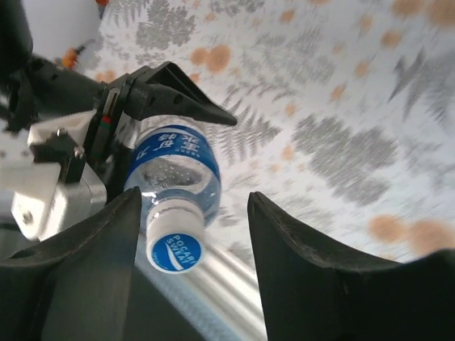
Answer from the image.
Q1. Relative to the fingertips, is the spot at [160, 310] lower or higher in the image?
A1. In the image, the spot at [160, 310] appears lower than the fingertips.

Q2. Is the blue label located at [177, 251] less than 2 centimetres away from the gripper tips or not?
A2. No.

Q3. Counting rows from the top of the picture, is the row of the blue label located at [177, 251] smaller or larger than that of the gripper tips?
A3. The row number is larger for the blue label located at [177, 251].

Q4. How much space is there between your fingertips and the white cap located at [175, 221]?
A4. The white cap located at [175, 221] is 18 millimetres away.

